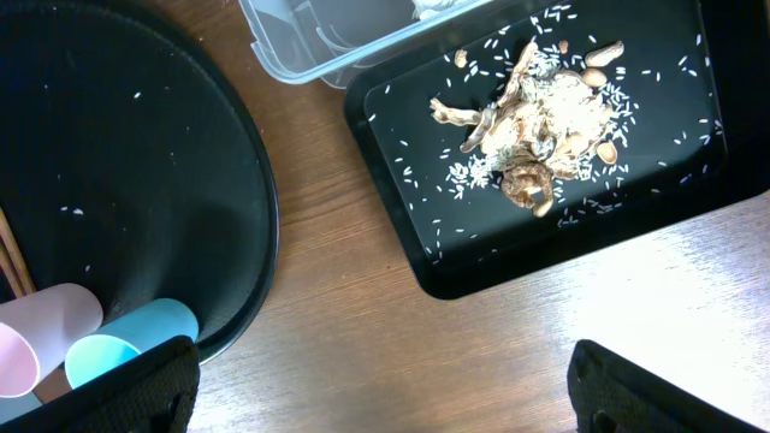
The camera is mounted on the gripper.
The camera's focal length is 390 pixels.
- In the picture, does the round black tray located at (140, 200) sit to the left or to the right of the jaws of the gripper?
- left
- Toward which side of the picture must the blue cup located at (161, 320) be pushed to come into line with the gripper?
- right
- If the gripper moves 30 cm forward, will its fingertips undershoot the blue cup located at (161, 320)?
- no
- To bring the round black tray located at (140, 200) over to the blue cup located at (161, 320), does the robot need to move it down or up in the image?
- down
